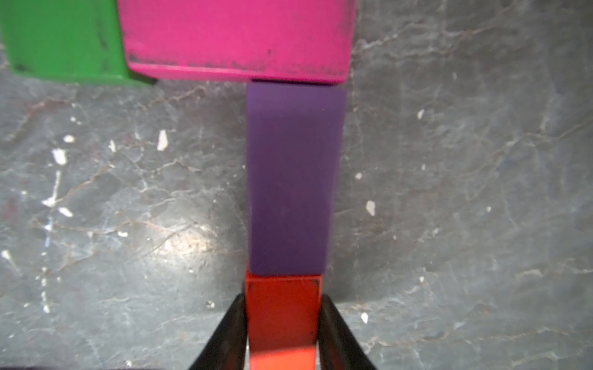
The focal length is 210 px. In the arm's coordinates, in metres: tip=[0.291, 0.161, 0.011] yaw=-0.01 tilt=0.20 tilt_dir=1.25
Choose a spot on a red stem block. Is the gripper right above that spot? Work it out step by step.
Red stem block: pixel (282, 317)
Spot straight below the gripper: (287, 303)
Error right in the picture ≈ -0.003 m
Error up in the picture ≈ 0.007 m, after correcting for the viewing angle (in raw pixels, the point is below the landing spot)
Picture right, in the arm's axes = (cos(yaw), sin(yaw)) = (cos(-0.01), sin(-0.01)) = (1.000, -0.010)
Picture up, in the arm's axes = (-sin(yaw), cos(yaw)) = (0.010, 1.000)
Move = error right × picture right + error up × picture up = -0.003 × (1.000, -0.010) + 0.007 × (0.010, 1.000) = (-0.003, 0.007) m
New position = tip + move = (0.291, 0.161) + (-0.003, 0.007) = (0.288, 0.168) m
Length of the move = √((-0.003)² + 0.007²) = 0.008 m
Lined up (within 0.02 m)? 0.008 < 0.02, so yes
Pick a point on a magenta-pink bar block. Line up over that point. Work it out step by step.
Magenta-pink bar block: pixel (237, 35)
Spot straight below the gripper: (287, 303)
Error right in the picture ≈ -0.015 m
Error up in the picture ≈ 0.095 m
Picture right, in the arm's axes = (cos(yaw), sin(yaw)) = (cos(-0.01), sin(-0.01)) = (1.000, -0.010)
Picture up, in the arm's axes = (-sin(yaw), cos(yaw)) = (0.010, 1.000)
Move = error right × picture right + error up × picture up = -0.015 × (1.000, -0.010) + 0.095 × (0.010, 1.000) = (-0.014, 0.095) m
New position = tip + move = (0.291, 0.161) + (-0.014, 0.095) = (0.277, 0.256) m
Length of the move = √((-0.014)² + 0.095²) = 0.096 m
Lined up already (within 0.02 m)? 0.096 ≥ 0.02, so no
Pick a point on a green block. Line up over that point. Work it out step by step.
Green block: pixel (64, 39)
Spot straight below the gripper: (287, 303)
Error right in the picture ≈ -0.058 m
Error up in the picture ≈ 0.093 m
Picture right, in the arm's axes = (cos(yaw), sin(yaw)) = (cos(-0.01), sin(-0.01)) = (1.000, -0.010)
Picture up, in the arm's axes = (-sin(yaw), cos(yaw)) = (0.010, 1.000)
Move = error right × picture right + error up × picture up = -0.058 × (1.000, -0.010) + 0.093 × (0.010, 1.000) = (-0.057, 0.094) m
New position = tip + move = (0.291, 0.161) + (-0.057, 0.094) = (0.234, 0.255) m
Length of the move = √((-0.057)² + 0.094²) = 0.110 m
Lined up already (within 0.02 m)? 0.110 ≥ 0.02, so no
